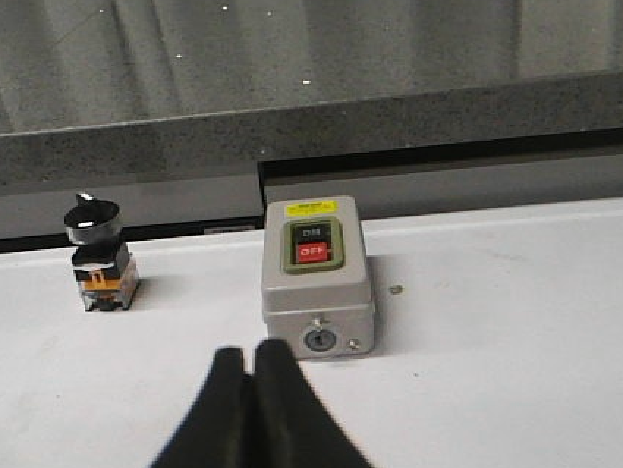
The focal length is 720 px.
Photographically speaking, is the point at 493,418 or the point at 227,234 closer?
the point at 493,418

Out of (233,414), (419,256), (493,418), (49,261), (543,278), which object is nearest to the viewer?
(233,414)

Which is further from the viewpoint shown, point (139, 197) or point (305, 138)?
point (139, 197)

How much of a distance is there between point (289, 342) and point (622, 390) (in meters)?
0.161

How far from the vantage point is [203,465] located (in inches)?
3.10

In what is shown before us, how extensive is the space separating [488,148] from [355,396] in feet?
0.724

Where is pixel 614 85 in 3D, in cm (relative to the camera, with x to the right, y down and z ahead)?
(19.0, -9.3, 46.7)

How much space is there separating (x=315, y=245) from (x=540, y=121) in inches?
7.21

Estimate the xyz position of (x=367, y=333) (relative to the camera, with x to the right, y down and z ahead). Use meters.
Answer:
(0.029, 0.052, 0.385)

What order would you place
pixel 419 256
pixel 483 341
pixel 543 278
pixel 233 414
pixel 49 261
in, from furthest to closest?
1. pixel 49 261
2. pixel 419 256
3. pixel 543 278
4. pixel 483 341
5. pixel 233 414

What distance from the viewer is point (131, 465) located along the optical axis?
1.130 ft

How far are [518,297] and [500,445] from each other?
0.116 metres

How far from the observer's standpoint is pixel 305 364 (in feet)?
1.287

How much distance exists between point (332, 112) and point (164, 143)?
4.59 inches

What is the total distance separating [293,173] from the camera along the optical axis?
20.30 inches

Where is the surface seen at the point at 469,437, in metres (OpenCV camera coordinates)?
(0.071, 0.092, 0.339)

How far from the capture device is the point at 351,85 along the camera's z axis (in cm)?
49.8

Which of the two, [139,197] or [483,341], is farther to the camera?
[139,197]

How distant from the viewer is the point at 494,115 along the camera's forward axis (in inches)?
18.73

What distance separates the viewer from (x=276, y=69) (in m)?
0.554

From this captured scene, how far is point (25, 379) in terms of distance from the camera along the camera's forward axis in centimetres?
40.5

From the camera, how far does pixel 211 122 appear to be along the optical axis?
0.479m

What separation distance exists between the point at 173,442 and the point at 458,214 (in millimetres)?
452
